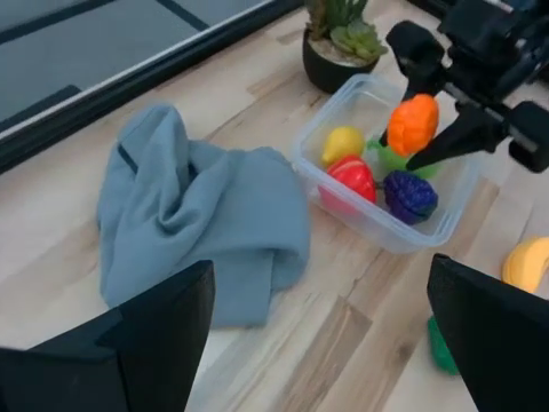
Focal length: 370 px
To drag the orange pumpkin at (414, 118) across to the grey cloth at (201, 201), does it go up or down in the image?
Down.
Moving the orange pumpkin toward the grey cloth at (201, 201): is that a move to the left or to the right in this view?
Left.
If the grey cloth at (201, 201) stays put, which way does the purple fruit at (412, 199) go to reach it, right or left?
Left.
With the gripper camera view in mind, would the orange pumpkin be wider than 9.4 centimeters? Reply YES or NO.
NO.
